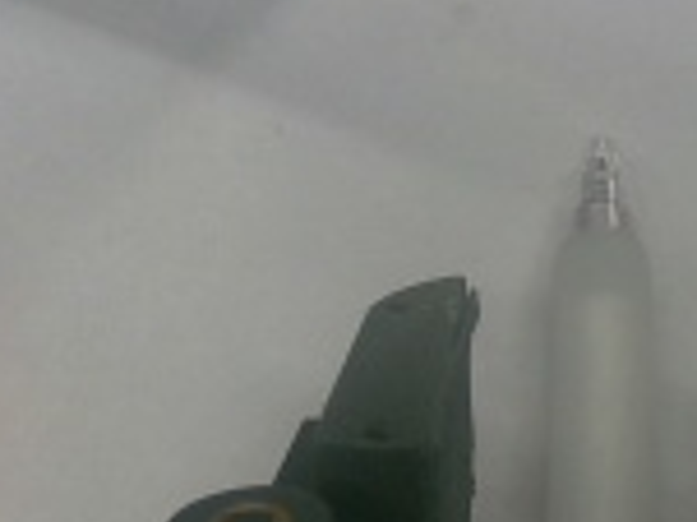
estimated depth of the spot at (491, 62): 14.4 cm
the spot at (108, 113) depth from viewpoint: 14.9 cm
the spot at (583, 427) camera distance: 11.1 cm
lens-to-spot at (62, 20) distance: 15.9 cm
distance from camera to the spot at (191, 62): 15.1 cm
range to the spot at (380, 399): 7.9 cm
